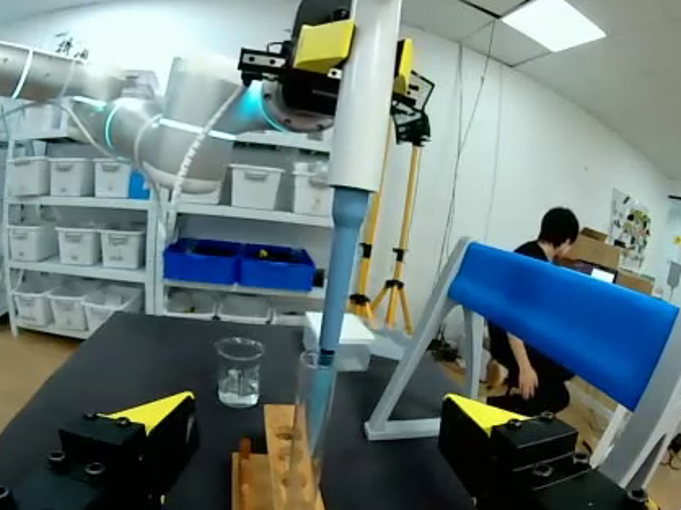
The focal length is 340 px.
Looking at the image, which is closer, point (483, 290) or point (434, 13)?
point (483, 290)

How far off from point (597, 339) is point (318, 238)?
2.295m

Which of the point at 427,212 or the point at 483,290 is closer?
the point at 483,290

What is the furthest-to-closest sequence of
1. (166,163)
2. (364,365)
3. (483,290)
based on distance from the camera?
(364,365) > (166,163) > (483,290)

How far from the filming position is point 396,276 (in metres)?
2.154

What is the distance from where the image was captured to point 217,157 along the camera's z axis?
0.388 m

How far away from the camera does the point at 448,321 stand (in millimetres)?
2795

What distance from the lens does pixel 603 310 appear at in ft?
0.603

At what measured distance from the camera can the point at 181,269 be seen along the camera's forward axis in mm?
1750

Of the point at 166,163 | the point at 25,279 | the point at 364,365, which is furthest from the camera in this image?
the point at 25,279

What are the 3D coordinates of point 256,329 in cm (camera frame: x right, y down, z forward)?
(-18.0, 16.0, 71.1)

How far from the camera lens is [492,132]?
2640 millimetres

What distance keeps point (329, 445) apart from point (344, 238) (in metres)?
0.329

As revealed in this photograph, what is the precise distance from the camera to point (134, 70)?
5.166 feet

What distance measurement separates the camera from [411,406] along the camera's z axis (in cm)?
49.1

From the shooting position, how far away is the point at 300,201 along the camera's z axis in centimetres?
186.3

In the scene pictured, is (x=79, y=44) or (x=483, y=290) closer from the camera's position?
(x=483, y=290)

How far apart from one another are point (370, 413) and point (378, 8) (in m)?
0.481

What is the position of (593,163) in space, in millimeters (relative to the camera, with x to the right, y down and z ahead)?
(2850, -1074, 3000)

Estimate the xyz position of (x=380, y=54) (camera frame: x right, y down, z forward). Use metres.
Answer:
(0.020, -0.094, 0.141)

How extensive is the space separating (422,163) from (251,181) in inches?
53.48

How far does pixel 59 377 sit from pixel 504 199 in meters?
3.109

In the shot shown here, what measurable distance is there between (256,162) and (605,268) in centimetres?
230.7
